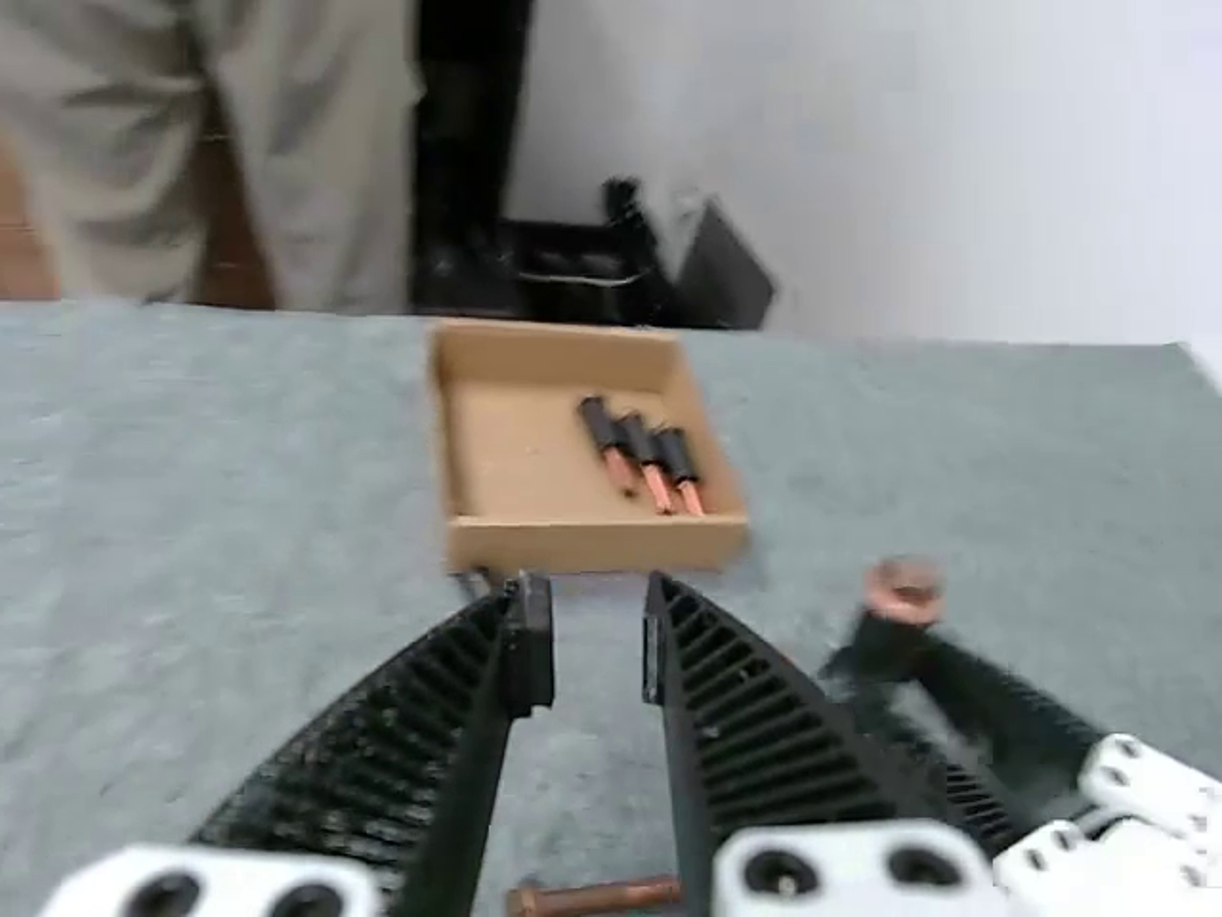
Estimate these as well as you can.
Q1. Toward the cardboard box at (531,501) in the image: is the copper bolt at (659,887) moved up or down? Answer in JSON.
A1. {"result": "up"}

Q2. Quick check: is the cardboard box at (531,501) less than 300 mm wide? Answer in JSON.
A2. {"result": true}

